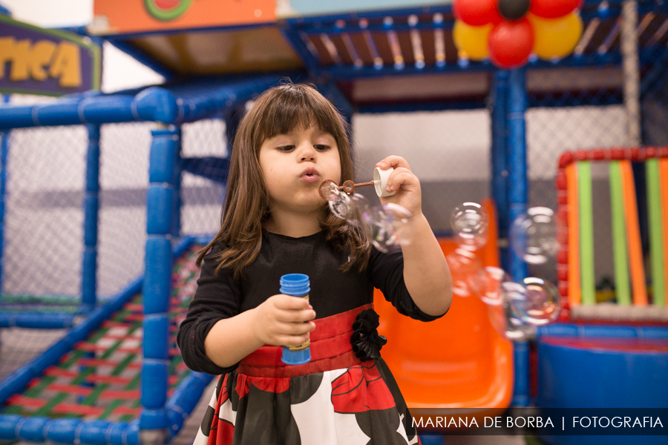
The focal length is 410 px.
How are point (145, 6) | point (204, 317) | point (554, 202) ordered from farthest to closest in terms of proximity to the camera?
point (554, 202)
point (145, 6)
point (204, 317)

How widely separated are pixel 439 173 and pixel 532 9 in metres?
1.96

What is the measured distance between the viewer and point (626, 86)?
2.50 metres

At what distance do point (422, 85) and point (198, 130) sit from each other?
2175mm

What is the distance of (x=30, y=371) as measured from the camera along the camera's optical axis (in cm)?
227

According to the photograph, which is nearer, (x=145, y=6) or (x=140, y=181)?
(x=145, y=6)

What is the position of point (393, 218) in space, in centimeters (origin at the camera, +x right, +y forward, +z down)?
(12, 80, -1)

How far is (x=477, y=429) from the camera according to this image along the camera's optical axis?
7.30 ft

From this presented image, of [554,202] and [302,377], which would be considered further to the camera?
[554,202]

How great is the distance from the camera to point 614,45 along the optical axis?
2.90 m

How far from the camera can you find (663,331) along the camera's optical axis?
6.53 ft

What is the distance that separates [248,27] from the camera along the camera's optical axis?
261 cm

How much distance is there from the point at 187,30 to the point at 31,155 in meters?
2.59

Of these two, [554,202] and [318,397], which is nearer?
[318,397]

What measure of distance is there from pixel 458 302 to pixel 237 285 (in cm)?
230

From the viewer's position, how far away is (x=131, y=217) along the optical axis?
4133 mm

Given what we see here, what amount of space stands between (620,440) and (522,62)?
1798mm

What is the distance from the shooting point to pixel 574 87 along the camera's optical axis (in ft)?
12.0

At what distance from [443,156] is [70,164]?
3.75m

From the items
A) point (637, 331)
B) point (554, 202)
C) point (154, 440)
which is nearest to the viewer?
point (154, 440)

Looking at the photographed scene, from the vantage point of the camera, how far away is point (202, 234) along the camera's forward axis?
3590 mm

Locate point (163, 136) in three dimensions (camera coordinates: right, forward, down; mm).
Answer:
(-750, 1808, -377)

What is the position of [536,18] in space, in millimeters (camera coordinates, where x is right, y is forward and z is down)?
(1033, 2098, -1041)
